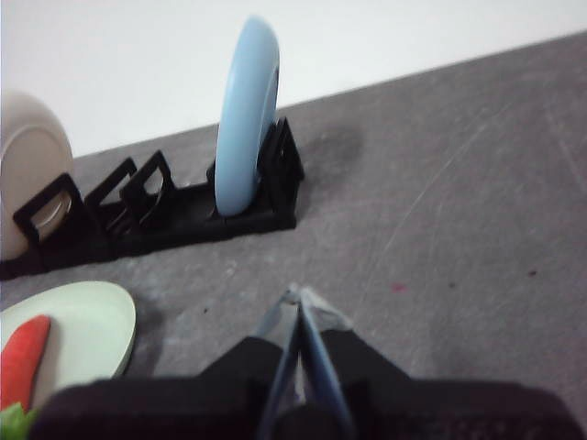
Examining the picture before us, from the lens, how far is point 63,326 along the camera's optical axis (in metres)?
0.388

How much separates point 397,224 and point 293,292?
0.261 metres

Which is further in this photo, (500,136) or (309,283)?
(500,136)

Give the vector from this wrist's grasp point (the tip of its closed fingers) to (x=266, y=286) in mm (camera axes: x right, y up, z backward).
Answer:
(-29, -32, -218)

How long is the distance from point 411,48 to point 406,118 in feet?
0.649

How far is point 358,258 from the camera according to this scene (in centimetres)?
34.9

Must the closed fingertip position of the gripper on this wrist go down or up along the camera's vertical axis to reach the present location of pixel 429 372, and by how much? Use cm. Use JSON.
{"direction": "down", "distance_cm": 6.4}

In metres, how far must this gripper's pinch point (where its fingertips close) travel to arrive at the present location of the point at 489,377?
0.156

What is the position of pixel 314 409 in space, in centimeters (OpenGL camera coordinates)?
(0.2, -3.5, -7.7)

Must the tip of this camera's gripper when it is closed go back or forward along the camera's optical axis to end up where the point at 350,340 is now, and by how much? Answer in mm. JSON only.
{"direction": "back", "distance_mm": 37}

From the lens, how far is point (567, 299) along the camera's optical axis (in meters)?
0.257

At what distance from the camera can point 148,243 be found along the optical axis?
0.449 meters

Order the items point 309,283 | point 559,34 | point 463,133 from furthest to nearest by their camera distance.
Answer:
point 559,34 → point 463,133 → point 309,283

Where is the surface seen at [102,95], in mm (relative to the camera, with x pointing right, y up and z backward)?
(-381, 236, -798)

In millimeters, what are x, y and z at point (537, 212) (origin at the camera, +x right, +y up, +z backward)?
(189, 5, -331)

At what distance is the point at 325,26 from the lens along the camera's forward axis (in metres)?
0.686

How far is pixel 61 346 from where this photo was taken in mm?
365

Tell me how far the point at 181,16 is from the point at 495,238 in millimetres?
634

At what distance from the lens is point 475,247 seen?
0.318 meters

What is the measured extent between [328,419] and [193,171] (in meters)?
0.577

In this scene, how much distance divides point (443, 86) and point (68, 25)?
0.653 m

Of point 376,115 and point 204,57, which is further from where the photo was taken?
point 204,57

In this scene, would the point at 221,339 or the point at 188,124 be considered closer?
the point at 221,339

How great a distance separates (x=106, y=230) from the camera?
45.5 cm

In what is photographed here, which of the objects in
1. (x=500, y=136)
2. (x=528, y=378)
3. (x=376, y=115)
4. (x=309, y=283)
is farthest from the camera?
(x=376, y=115)

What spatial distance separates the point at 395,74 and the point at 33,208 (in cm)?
57.7

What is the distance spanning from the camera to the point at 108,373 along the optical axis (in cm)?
31.3
